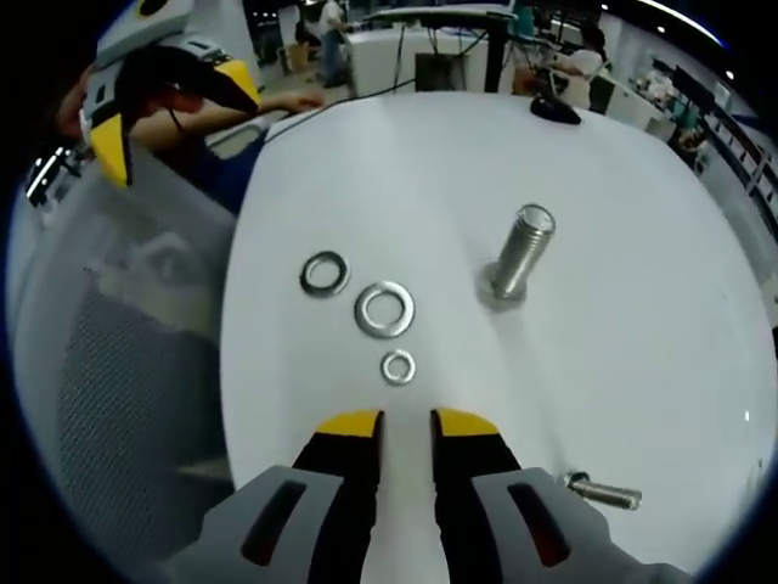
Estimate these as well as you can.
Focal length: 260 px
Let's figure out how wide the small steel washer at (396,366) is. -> ~1.9 centimetres
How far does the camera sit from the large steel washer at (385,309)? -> ~15.5 centimetres
